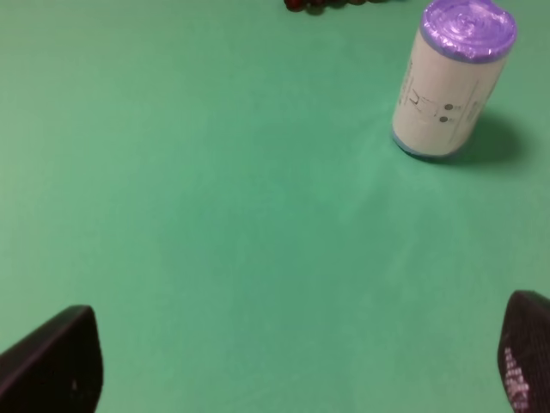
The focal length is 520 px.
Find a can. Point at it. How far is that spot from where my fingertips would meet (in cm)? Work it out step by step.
Where the fingertips would meet: at (294, 336), depth ≈ 12.4 cm
Can: at (442, 86), depth ≈ 35.8 cm
Forward = object depth - fingertip depth = 35.8 - 12.4 = 23.4 cm
Right of the fingertips ≈ 10.7 cm
Down from the fingertips ≈ -11.4 cm
Distance = √(forward² + right² + down²) = √(23.4² + 10.7² + (-11.4)²) = 28.1 cm
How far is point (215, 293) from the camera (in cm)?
35.5
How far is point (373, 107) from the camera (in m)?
0.463
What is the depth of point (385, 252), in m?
0.377
